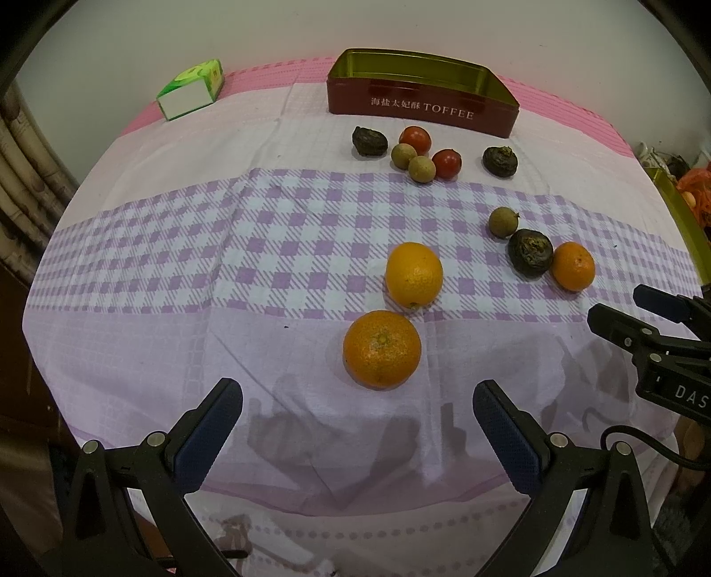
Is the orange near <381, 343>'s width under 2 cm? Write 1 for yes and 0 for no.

0

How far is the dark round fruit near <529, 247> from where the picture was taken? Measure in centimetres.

16.7 cm

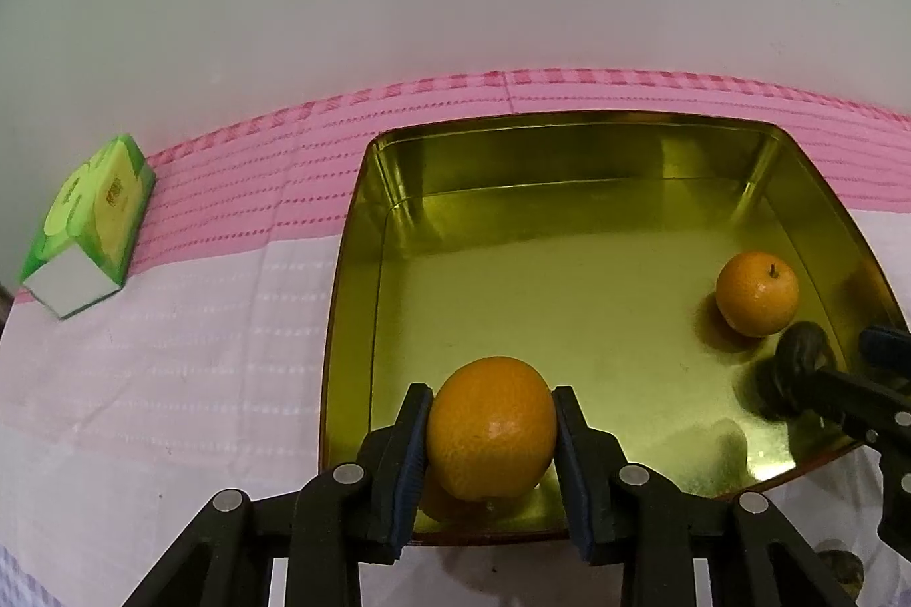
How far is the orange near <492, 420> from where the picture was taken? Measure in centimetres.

9.4 cm

